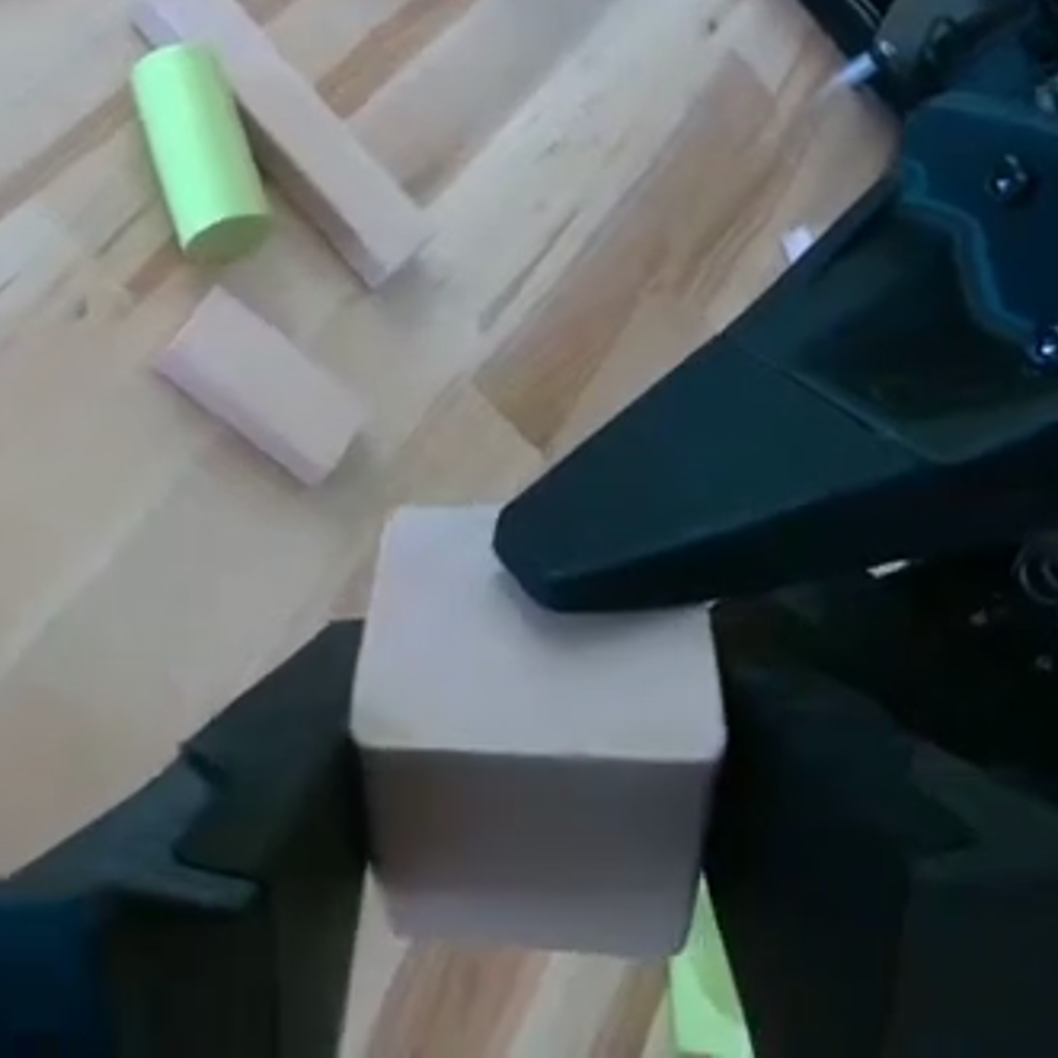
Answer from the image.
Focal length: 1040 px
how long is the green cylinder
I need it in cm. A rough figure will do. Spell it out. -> Seven centimetres
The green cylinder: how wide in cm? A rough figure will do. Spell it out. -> Three centimetres
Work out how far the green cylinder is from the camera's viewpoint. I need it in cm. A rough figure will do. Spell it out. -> Thirty-one centimetres
